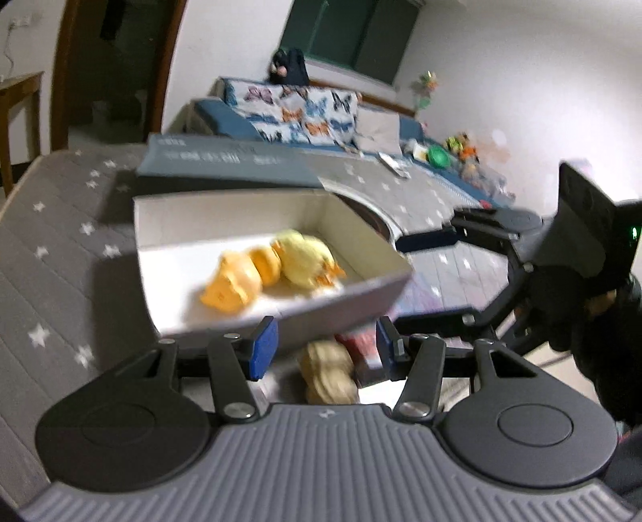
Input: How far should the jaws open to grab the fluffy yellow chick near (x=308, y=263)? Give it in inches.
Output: 2.3 inches
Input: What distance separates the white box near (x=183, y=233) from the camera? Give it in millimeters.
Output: 347 millimeters
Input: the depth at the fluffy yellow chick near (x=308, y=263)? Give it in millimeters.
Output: 332 millimeters
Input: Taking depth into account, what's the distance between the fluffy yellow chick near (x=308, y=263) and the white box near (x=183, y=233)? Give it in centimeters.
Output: 16.3 centimeters
